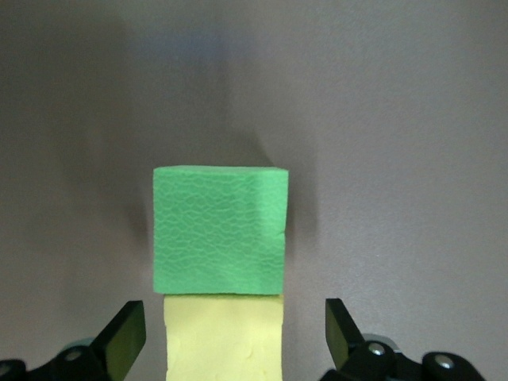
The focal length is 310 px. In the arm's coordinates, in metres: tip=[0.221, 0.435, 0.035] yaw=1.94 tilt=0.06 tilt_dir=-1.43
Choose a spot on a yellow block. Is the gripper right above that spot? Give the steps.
Yellow block: pixel (225, 337)
Spot straight below the gripper: (235, 303)
Error right in the image ≈ -0.003 m
Error up in the image ≈ -0.008 m
Image right, in the arm's axes = (cos(yaw), sin(yaw)) = (cos(1.94), sin(1.94)) = (-0.361, 0.933)
Image up, in the arm's axes = (-sin(yaw), cos(yaw)) = (-0.933, -0.361)
Move = error right · image right + error up · image up = -0.003 · (-0.361, 0.933) + (-0.008) · (-0.933, -0.361) = (0.009, 0.000) m
Target = tip + move = (0.221, 0.435) + (0.009, 0.000) = (0.230, 0.435) m
Distance to move = √(0.009² + 0.000²) = 0.009 m
Lined up (within 0.02 m)? 0.009 < 0.02, so yes
